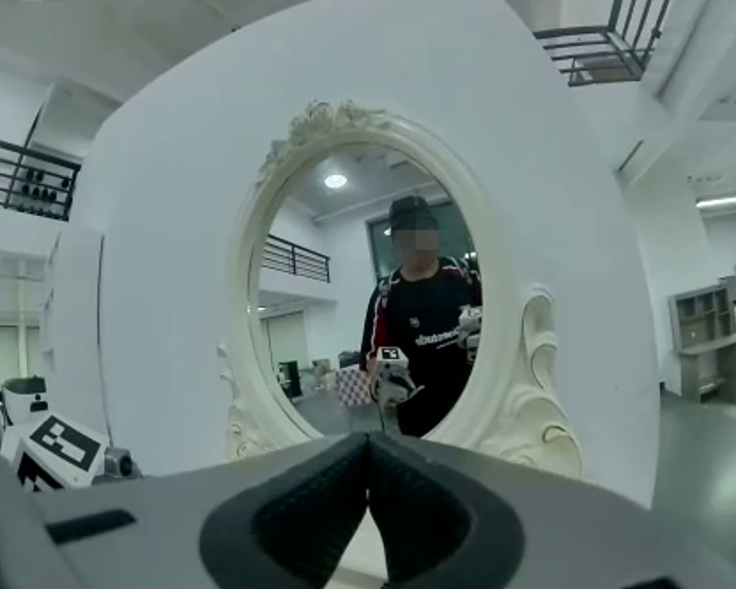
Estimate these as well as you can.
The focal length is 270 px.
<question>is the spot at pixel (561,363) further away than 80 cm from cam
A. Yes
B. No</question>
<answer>B. No</answer>
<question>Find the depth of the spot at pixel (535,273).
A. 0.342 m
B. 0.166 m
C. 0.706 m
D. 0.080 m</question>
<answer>A. 0.342 m</answer>
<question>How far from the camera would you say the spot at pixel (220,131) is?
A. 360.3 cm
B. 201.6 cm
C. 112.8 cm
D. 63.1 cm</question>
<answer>D. 63.1 cm</answer>
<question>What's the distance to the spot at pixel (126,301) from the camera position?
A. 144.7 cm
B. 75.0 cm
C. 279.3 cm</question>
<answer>B. 75.0 cm</answer>
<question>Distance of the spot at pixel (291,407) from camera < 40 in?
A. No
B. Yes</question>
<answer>B. Yes</answer>
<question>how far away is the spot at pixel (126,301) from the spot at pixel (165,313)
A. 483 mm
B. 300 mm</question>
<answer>B. 300 mm</answer>
